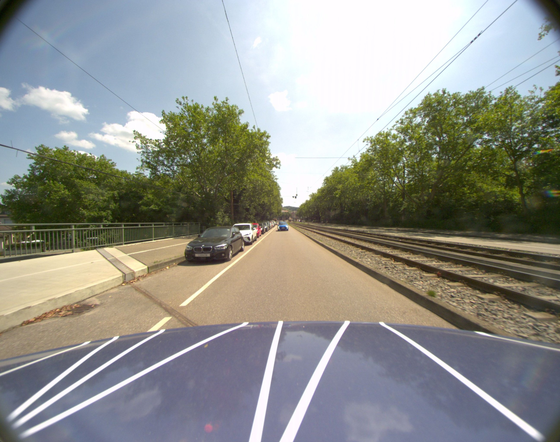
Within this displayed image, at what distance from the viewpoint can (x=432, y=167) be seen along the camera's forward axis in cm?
3242

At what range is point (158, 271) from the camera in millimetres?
6614

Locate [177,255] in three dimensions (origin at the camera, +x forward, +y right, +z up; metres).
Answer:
(9.13, -4.80, -1.51)

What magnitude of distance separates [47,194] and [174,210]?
3521 centimetres

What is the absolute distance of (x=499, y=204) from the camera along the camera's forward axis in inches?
780

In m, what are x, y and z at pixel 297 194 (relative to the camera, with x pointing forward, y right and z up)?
(35.51, 3.02, 5.12)

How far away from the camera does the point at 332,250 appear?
31.8ft

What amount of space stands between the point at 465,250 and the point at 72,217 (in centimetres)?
5335

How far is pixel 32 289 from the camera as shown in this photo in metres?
4.37

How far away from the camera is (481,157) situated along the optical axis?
18.2 meters

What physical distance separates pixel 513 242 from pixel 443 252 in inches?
388

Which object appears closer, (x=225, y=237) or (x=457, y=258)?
(x=457, y=258)

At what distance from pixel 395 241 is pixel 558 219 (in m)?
14.1

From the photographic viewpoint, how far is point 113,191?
19637 mm

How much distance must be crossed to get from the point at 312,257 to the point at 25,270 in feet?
31.4

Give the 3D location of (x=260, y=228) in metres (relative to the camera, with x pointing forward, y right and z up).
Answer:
(20.21, -2.13, -0.49)

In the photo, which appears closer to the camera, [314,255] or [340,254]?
[340,254]

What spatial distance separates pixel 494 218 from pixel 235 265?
25899mm

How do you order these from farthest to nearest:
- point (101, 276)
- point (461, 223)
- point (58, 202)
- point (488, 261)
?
1. point (58, 202)
2. point (461, 223)
3. point (488, 261)
4. point (101, 276)

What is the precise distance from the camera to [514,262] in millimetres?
5743

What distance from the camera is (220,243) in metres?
7.91

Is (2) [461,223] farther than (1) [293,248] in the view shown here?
Yes

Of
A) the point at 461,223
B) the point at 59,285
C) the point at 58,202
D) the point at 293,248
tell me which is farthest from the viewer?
the point at 58,202
